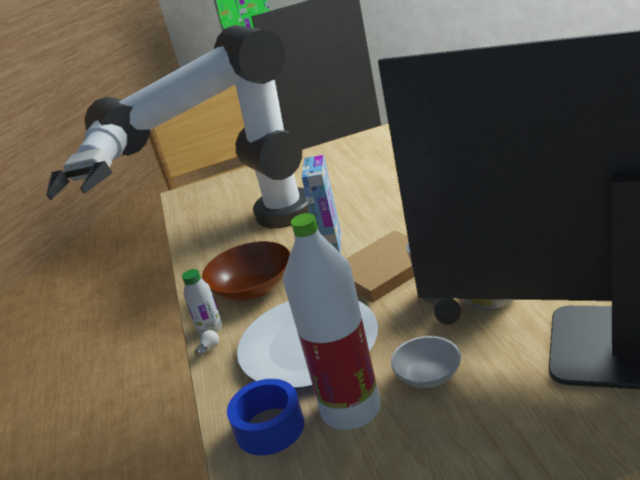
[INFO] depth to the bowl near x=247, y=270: 1368 mm
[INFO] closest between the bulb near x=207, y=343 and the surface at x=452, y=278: The surface at x=452, y=278
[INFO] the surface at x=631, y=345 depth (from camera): 946 mm
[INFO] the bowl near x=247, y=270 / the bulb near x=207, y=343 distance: 236 mm
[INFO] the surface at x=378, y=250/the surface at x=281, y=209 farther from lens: The surface at x=281, y=209
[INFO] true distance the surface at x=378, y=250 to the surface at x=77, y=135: 2828 mm
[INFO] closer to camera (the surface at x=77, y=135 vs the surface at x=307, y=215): The surface at x=307, y=215
